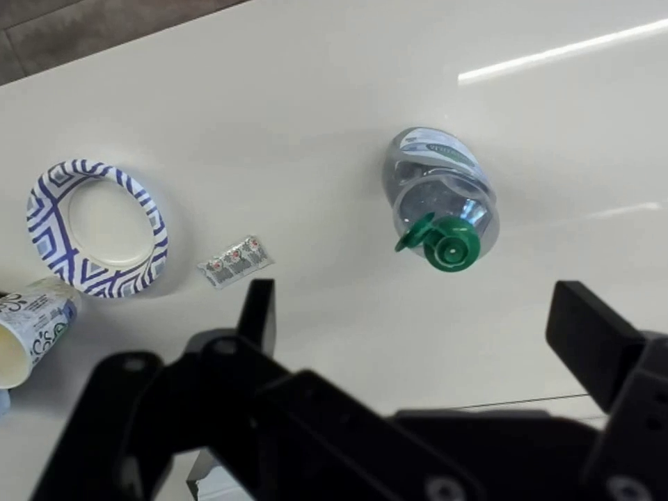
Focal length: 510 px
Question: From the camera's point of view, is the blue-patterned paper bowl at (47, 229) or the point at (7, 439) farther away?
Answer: the point at (7, 439)

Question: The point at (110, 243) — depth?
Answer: about 567 millimeters

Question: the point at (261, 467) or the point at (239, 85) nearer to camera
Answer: the point at (261, 467)

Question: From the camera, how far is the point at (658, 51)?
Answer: about 433 millimeters

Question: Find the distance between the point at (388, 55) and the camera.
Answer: about 458 millimeters

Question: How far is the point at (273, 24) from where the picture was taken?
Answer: about 459 millimeters

